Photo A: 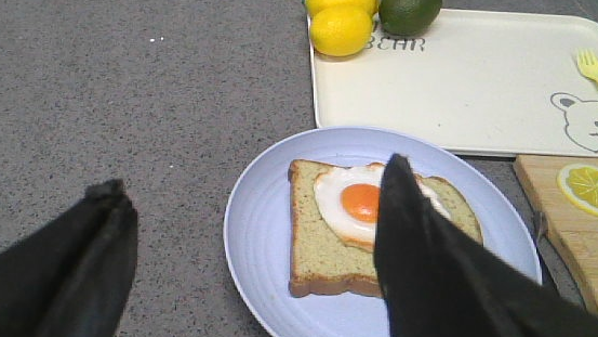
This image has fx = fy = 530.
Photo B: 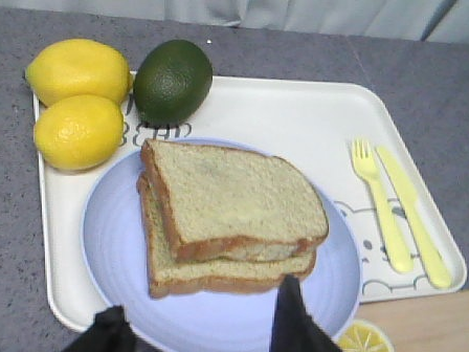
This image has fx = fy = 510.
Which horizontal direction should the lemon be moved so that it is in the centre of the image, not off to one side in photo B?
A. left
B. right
B
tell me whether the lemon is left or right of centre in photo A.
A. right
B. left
A
